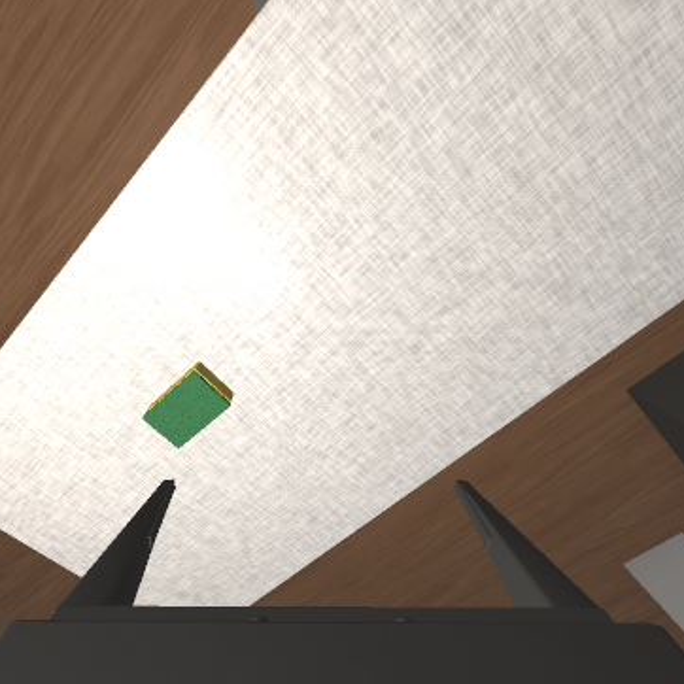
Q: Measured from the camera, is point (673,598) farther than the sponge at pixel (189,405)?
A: yes
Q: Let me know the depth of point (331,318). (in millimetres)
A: about 420 mm
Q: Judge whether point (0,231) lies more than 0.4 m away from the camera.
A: yes
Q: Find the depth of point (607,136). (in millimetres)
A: about 395 mm
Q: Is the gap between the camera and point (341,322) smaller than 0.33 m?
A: no
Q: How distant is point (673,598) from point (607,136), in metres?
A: about 1.726 m
